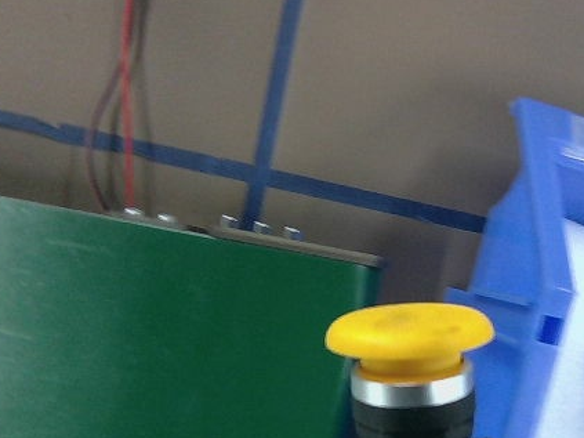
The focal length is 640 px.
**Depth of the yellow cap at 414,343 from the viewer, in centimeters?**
14.9cm, roughly.

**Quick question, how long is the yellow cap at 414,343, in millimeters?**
I'd say 39mm.

